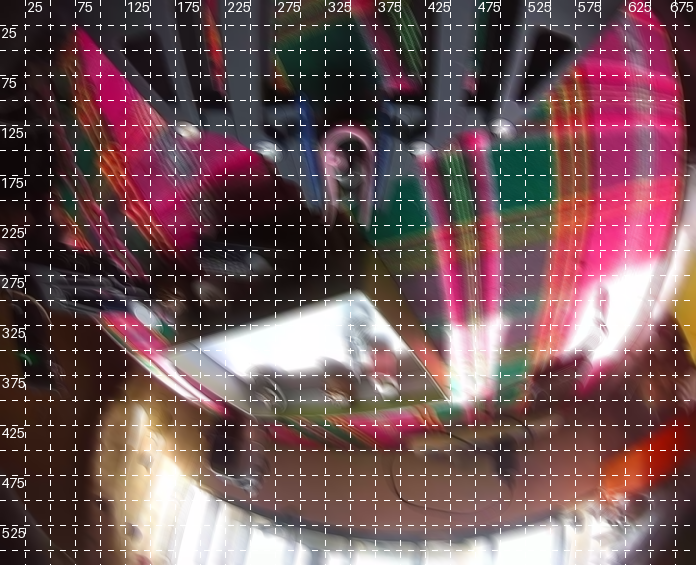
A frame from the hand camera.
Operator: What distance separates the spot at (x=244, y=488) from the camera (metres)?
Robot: 0.326 metres
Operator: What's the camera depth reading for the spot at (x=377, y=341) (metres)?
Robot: 0.202 metres
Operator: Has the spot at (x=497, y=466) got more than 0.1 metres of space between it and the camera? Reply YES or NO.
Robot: YES
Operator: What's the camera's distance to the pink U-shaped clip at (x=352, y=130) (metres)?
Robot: 0.099 metres
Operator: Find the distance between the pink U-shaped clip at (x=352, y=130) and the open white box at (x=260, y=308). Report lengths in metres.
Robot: 0.115 metres
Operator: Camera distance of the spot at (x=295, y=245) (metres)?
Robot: 0.134 metres
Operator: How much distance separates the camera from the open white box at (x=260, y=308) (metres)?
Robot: 0.158 metres
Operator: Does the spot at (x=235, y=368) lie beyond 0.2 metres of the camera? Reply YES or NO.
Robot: YES
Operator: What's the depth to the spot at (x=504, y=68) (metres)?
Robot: 0.043 metres
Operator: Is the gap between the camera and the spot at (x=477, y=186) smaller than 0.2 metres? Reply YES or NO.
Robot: YES
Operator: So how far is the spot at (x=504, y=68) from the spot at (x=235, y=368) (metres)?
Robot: 0.330 metres
